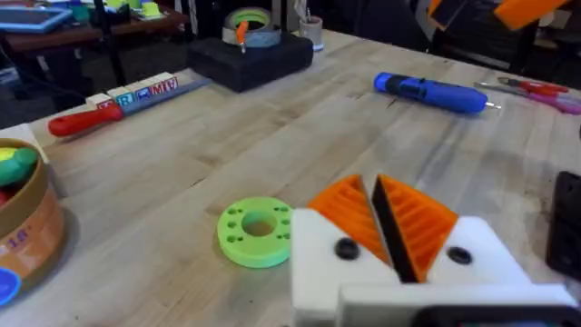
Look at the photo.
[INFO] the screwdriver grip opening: 47 millimetres
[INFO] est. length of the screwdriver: 206 millimetres
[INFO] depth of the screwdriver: 617 millimetres
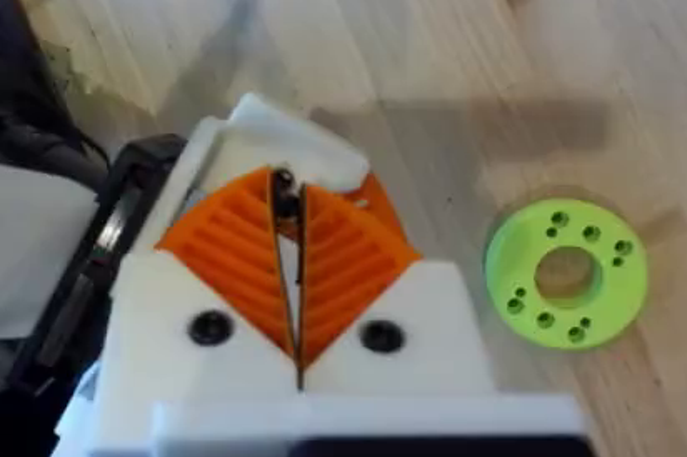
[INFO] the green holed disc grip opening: 88 millimetres
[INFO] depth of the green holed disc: 370 millimetres
